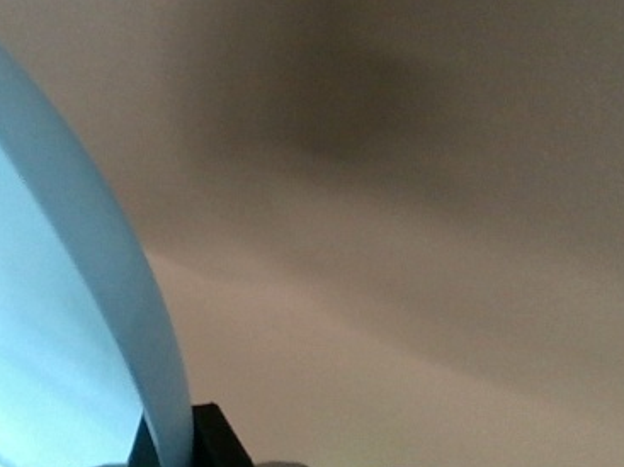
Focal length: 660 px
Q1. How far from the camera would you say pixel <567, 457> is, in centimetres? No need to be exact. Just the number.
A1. 32

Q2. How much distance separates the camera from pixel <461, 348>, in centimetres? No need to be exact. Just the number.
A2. 31

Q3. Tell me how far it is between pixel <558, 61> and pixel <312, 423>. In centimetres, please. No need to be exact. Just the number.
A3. 27

